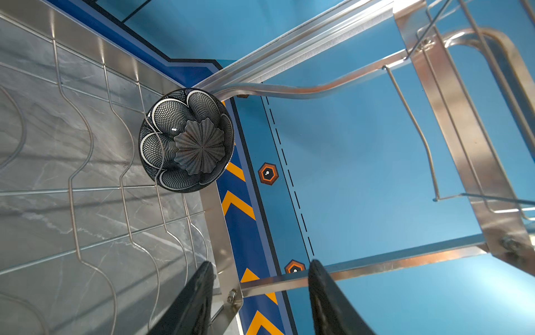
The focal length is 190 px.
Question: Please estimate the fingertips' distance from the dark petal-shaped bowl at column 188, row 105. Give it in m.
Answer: 0.21 meters from the fingertips.

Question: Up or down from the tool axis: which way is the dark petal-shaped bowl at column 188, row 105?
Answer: The gripper should go up.

